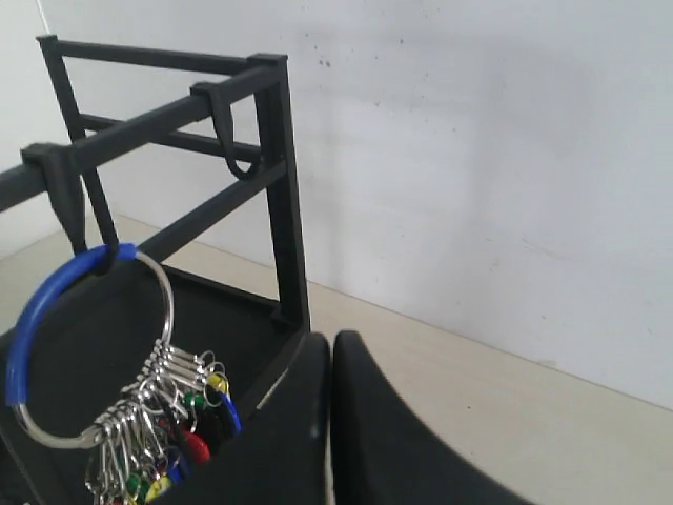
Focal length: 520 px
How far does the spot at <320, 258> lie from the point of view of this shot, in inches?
30.1
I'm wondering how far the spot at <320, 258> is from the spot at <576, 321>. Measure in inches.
13.8
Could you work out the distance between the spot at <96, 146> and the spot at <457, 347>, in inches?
21.6
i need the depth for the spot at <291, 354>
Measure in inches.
16.6
